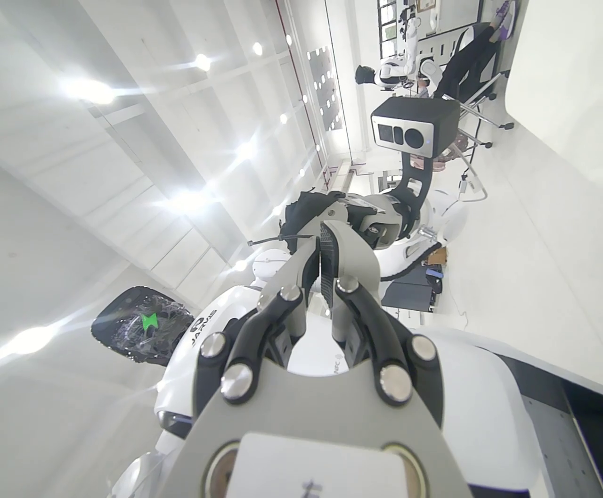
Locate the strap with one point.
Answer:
[277, 238]

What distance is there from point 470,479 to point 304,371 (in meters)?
0.233

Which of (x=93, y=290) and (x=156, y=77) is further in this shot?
(x=156, y=77)

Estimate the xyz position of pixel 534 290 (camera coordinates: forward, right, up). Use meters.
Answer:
(1.433, 1.463, -0.396)

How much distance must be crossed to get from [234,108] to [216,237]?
215.2 centimetres

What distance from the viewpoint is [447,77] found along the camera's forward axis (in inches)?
73.50

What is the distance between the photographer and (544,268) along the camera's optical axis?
1.335 m

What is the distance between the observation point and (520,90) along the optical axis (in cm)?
37.6

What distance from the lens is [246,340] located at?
66 mm

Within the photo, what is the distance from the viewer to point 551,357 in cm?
124.8

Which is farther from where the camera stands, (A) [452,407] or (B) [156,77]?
(B) [156,77]

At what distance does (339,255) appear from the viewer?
9.9 centimetres

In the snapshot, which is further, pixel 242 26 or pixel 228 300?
pixel 242 26

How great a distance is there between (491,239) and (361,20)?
5004mm

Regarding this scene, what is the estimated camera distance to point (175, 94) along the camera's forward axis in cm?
264.8

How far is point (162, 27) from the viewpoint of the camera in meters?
2.447

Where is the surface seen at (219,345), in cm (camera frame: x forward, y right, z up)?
(6.7, -3.2, -3.6)

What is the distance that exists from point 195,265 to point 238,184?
4.932ft
